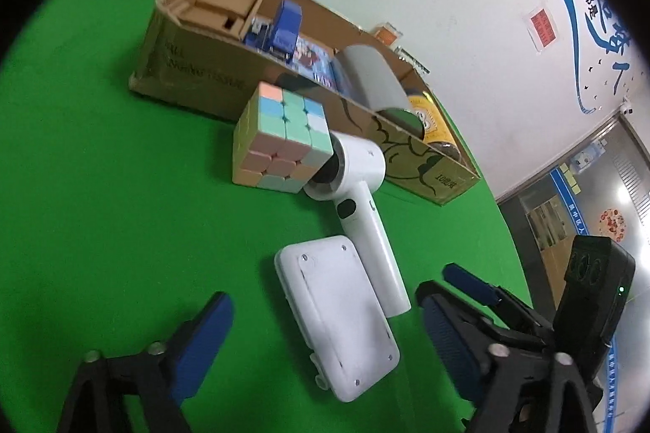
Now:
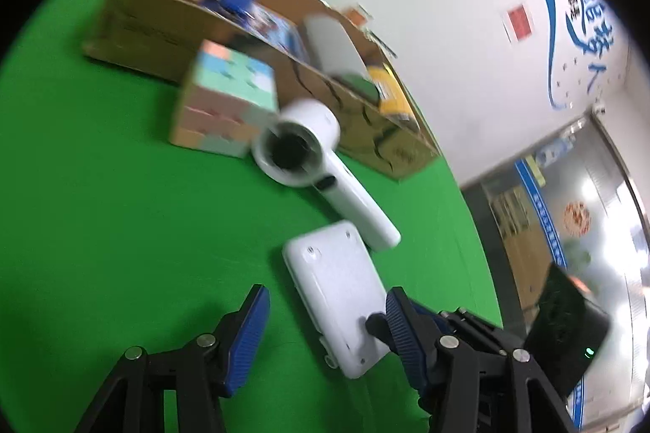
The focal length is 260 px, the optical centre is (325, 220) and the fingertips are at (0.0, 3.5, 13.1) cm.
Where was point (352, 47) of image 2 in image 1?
[393, 77]
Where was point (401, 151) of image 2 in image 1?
[443, 177]
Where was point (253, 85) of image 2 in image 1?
[308, 126]
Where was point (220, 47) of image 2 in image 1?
[272, 88]
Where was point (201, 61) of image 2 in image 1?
[258, 105]
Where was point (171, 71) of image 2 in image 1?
[221, 108]
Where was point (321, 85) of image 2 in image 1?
[369, 120]
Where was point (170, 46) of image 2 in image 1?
[220, 85]
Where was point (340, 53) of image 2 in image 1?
[384, 86]
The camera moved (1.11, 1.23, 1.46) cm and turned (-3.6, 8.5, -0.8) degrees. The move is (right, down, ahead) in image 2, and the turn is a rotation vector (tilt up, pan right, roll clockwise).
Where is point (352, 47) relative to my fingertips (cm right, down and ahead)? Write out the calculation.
Match in image 1: (393, 77)
Lens distortion: too large to triangulate
Depth ≈ 24.5 cm
Right of the camera ≈ 3.0 cm
Down from the camera ≈ -19.5 cm
Offset = (right, down, depth) − fingertips = (3.0, -19.5, 24.5) − (0.0, 3.5, 13.1) = (3.0, -23.0, 11.4) cm
Would the fingertips close on that exact spot? no
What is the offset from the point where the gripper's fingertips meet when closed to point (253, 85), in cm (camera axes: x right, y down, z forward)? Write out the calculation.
Match in image 1: (308, 126)
Lens distortion: too large to triangulate
Depth ≈ 14.5 cm
Right of the camera ≈ -4.6 cm
Down from the camera ≈ -8.7 cm
Offset = (right, down, depth) − fingertips = (-4.6, -8.7, 14.5) − (0.0, 3.5, 13.1) = (-4.6, -12.2, 1.4) cm
Would the fingertips close on that exact spot? no
